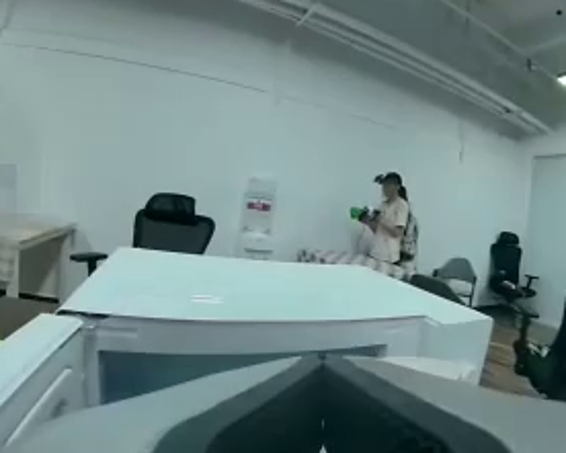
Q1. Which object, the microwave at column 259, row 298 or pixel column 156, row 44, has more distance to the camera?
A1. Pixel column 156, row 44.

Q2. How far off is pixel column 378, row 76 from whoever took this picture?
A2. 9.8 ft.

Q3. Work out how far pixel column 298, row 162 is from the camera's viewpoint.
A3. 9.2 ft.

